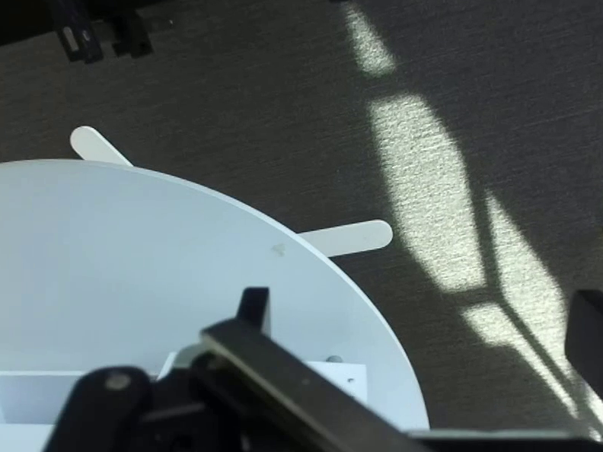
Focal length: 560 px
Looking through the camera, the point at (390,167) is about 1402 mm away.
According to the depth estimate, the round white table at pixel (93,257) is 745 mm from the camera.
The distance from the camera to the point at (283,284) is 736 mm.
